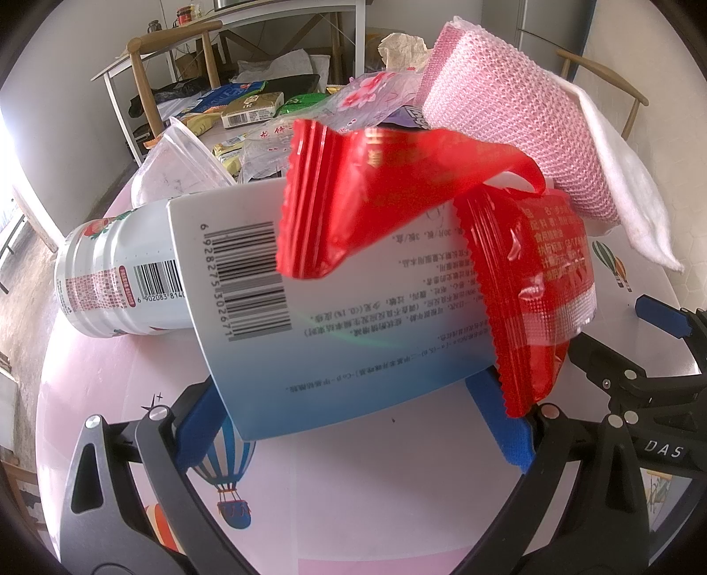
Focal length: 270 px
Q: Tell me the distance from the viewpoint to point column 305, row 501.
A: About 11.5 cm.
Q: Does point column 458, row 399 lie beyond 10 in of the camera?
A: No.
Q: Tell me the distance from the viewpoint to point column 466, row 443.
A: About 13.1 cm.
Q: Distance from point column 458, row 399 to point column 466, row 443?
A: About 2.9 cm.
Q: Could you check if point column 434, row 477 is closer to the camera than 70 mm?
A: No.
